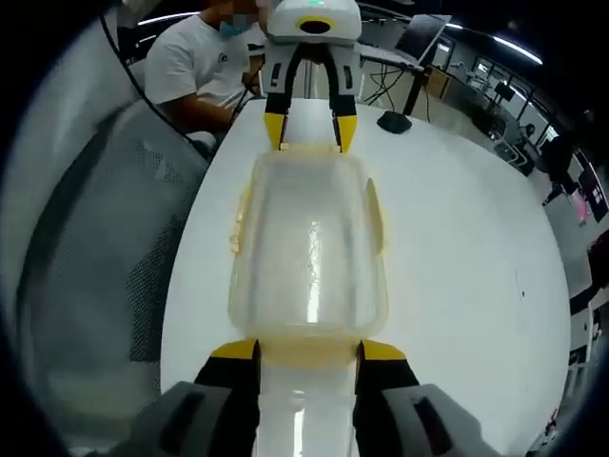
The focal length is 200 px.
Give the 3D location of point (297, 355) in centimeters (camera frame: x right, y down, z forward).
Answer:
(-0.5, 7.2, 11.2)

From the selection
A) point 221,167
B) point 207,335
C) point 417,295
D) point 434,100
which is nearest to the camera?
point 207,335

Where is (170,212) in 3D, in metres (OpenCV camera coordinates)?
(-0.199, -0.043, 0.246)

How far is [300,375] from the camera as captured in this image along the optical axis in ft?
0.544

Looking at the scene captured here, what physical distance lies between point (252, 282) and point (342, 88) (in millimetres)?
210

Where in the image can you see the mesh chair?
[95,257]

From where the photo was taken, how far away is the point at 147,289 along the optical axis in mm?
196

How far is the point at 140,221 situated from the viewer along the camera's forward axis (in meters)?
0.195

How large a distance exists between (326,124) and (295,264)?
305 millimetres

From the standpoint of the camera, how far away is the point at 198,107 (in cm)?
45.8

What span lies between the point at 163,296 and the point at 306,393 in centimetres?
22.0

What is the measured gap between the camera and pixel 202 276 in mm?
205

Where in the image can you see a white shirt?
(195,62)

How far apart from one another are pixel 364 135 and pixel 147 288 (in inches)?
17.48

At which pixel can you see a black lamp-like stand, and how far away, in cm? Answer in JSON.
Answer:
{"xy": [394, 123], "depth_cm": 35.2}

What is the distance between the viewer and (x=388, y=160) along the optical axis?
30.9 cm

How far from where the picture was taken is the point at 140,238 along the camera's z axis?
0.195m

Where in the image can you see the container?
[310, 252]

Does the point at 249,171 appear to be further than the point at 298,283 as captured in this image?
Yes

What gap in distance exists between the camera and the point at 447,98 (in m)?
2.284

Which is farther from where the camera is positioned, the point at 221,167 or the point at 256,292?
the point at 221,167
